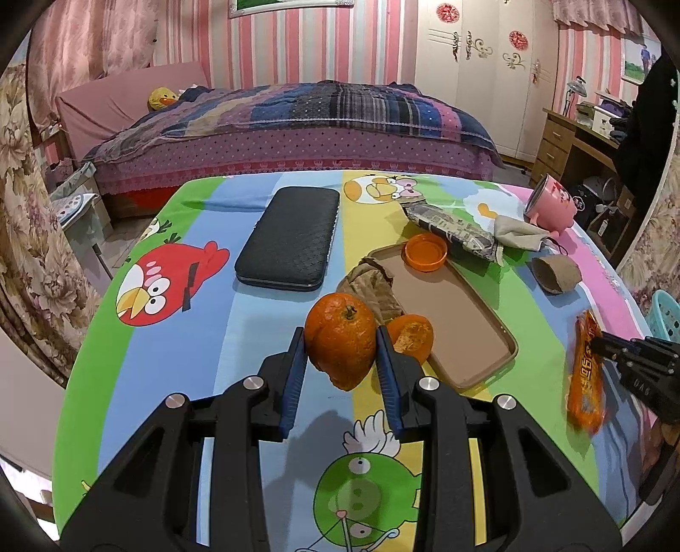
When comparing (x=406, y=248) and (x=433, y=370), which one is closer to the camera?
(x=433, y=370)

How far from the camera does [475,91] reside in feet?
5.703

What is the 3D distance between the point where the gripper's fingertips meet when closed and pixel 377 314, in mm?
49

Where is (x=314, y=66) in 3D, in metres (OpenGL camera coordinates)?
(-0.265, 2.149, -2.142)

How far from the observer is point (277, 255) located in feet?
0.752

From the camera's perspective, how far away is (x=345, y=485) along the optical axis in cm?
11.1

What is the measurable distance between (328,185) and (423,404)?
0.316 metres

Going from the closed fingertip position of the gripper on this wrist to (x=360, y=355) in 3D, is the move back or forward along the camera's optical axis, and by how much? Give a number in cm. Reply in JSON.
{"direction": "back", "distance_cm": 2.8}

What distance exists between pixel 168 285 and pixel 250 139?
35.49 inches

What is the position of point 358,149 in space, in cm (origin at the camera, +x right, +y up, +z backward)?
(7.2, 46.8, -94.4)

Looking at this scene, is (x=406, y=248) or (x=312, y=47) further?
(x=312, y=47)

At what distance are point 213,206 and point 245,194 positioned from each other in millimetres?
46

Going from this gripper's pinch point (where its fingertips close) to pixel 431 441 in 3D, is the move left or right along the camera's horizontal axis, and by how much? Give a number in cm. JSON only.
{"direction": "right", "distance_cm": 2.3}

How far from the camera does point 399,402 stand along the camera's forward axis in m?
0.069

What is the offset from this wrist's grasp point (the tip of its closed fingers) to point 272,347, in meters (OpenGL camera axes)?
(-0.048, -0.020, -0.048)

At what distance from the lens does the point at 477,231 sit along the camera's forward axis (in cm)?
26.9

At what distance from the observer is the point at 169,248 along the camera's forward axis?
25.6 cm

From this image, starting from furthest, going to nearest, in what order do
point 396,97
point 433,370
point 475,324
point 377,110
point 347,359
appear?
point 396,97 > point 377,110 > point 475,324 > point 433,370 > point 347,359

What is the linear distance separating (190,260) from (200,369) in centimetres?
13.0

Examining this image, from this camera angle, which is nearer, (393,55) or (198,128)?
(198,128)

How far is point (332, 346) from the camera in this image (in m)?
0.102

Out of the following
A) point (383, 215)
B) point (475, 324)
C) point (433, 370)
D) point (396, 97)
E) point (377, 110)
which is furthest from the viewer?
point (396, 97)

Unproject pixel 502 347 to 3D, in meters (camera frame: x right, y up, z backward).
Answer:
(0.128, -0.061, -0.173)

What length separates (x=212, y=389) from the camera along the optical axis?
15.1 centimetres

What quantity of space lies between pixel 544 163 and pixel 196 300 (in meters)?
2.418

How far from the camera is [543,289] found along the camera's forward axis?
221 mm

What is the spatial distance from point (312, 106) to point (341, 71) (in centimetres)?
194.7
